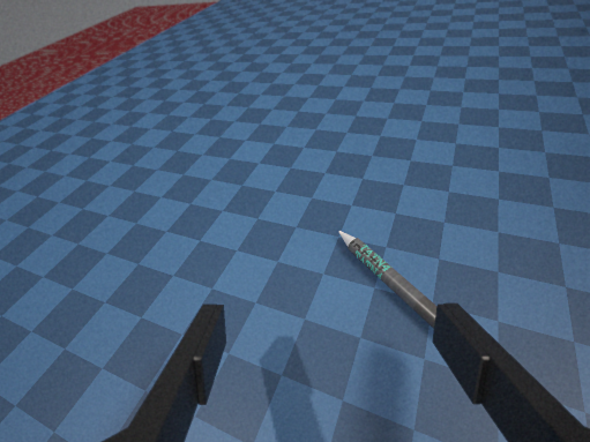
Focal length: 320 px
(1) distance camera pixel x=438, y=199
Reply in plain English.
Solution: Around 20.0 cm.
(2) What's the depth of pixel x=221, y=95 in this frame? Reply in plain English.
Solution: Looks like 35.3 cm.
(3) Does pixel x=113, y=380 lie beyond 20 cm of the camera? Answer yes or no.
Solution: no
